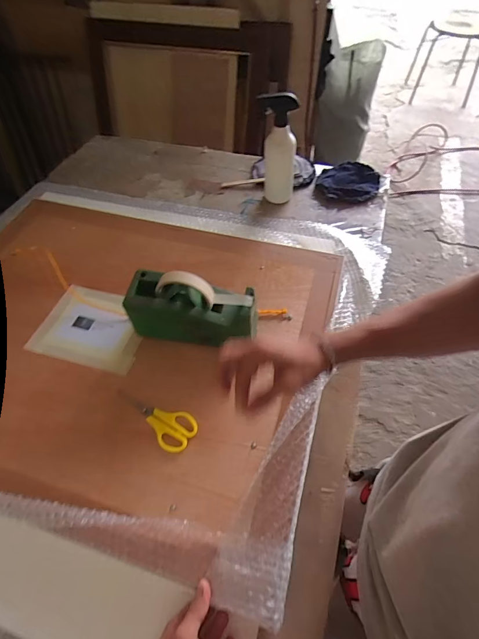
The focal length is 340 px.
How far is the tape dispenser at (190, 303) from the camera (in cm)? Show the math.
Edges: (123, 300), (257, 318)
True size across the line of sight ≈ 21.8 cm
Size in the image = √((257 - 123)² + (318 - 300)²) = 135 px
Distance = focal length · true size / size in the image = 340 · 21.8 / 135 = 54.9 cm
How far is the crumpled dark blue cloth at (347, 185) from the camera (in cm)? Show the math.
Edges: (315, 179), (380, 186)
True size across the line of sight ≈ 16.5 cm
Size in the image = √((380 - 315)² + (186 - 179)²) = 65 px
Distance = focal length · true size / size in the image = 340 · 16.5 / 65 = 86.3 cm
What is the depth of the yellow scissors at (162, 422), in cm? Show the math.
Edges: (121, 396), (197, 422)
True size across the line of sight ≈ 12.1 cm
Size in the image = √((197 - 121)² + (422 - 396)²) = 80 px
Distance = focal length · true size / size in the image = 340 · 12.1 / 80 = 51.4 cm
